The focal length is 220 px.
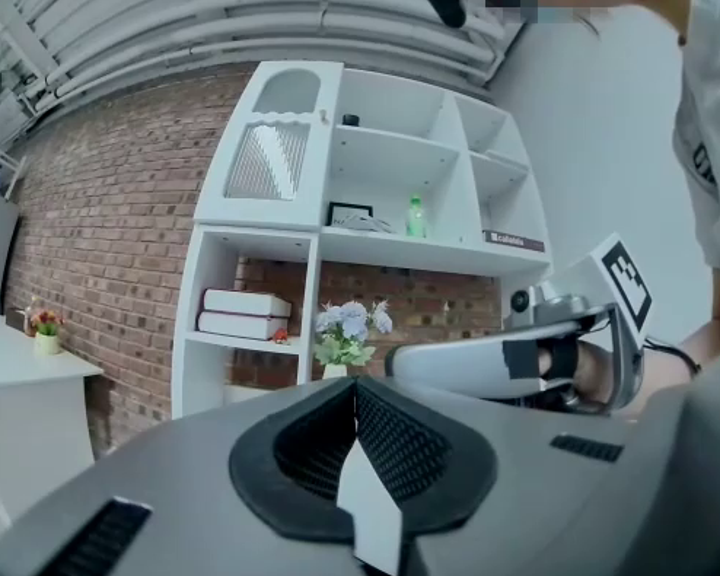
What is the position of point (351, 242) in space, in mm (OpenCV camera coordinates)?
(-19, -110, 524)

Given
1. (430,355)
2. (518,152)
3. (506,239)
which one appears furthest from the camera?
(518,152)

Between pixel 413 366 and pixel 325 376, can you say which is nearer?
pixel 413 366

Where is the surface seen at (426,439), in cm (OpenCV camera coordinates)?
(2.2, 5.1, 6.5)

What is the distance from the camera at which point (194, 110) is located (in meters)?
0.78

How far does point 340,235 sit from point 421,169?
424mm

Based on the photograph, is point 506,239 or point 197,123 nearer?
point 506,239

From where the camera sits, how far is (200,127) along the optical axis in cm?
76.9

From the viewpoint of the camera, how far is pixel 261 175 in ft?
1.50

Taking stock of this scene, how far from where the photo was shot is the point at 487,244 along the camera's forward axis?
0.53 m

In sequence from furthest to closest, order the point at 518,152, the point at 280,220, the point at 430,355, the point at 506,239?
the point at 518,152 → the point at 506,239 → the point at 280,220 → the point at 430,355

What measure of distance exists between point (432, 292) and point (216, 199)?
0.75m

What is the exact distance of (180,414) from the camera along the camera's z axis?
366 millimetres

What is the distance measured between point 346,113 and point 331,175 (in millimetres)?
303

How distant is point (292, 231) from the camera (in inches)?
18.00

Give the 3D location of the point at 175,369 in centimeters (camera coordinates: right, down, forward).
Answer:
(-39.7, 18.5, 38.0)

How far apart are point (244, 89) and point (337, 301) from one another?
124.4cm

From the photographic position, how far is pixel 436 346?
0.10m

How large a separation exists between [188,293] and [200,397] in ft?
0.86

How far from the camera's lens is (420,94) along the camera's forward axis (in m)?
0.63

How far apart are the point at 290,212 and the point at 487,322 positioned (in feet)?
2.74

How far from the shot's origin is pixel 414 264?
2.266 feet

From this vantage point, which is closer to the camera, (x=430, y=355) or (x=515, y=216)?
(x=430, y=355)
